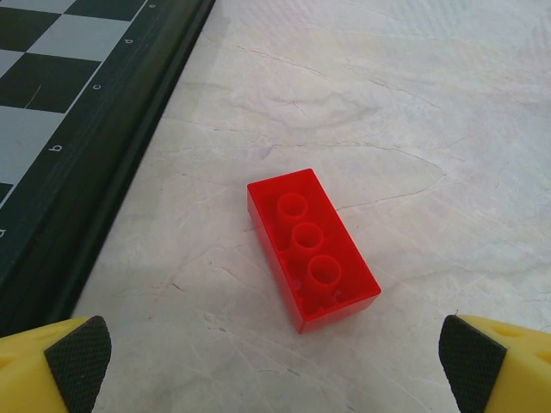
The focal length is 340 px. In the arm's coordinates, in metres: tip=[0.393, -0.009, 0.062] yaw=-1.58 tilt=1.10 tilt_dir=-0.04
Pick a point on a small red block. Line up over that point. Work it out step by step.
Small red block: pixel (324, 277)
Spot straight below the gripper: (265, 370)
Error right in the picture: about 0.022 m
Error up in the picture: about 0.030 m
Picture right, in the arm's axes = (cos(yaw), sin(yaw)) = (cos(-1.58), sin(-1.58)) = (-0.009, -1.000)
Picture up, in the arm's axes = (-sin(yaw), cos(yaw)) = (1.000, -0.009)
Move = error right * picture right + error up * picture up = 0.022 * (-0.009, -1.000) + 0.030 * (1.000, -0.009) = (0.030, -0.022) m
Goal = tip + move = (0.393, -0.009) + (0.030, -0.022) = (0.423, -0.031) m
Distance to move = sqrt(0.030^2 + (-0.022)^2) = 0.037 m
Lined up already (within 0.02 m)? 0.037 >= 0.02, so no
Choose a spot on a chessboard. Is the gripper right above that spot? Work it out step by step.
Chessboard: pixel (90, 68)
Spot straight below the gripper: (265, 370)
Error right in the picture: about -0.089 m
Error up in the picture: about 0.125 m
Picture right, in the arm's axes = (cos(yaw), sin(yaw)) = (cos(-1.58), sin(-1.58)) = (-0.009, -1.000)
Picture up, in the arm's axes = (-sin(yaw), cos(yaw)) = (1.000, -0.009)
Move = error right * picture right + error up * picture up = -0.089 * (-0.009, -1.000) + 0.125 * (1.000, -0.009) = (0.126, 0.088) m
Goal = tip + move = (0.393, -0.009) + (0.126, 0.088) = (0.519, 0.079) m
Distance to move = sqrt(0.126^2 + 0.088^2) = 0.154 m
Lined up (within 0.02 m)? 0.154 >= 0.02, so no
